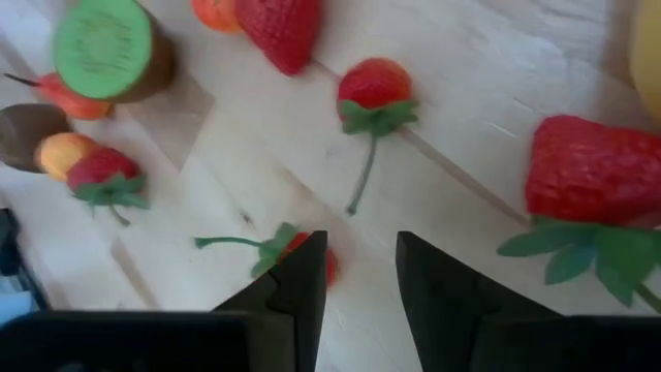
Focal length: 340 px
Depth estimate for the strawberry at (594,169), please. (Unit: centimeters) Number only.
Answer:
7.4
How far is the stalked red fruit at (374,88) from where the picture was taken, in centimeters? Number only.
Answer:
10.7
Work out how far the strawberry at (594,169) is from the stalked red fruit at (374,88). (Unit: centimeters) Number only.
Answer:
6.2
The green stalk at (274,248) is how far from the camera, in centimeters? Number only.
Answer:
13.4
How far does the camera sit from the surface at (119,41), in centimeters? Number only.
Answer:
15.0
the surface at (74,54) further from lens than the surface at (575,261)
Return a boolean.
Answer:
True
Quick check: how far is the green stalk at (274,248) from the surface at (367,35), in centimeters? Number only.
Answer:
8.8
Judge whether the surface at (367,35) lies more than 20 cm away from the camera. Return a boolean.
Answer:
False
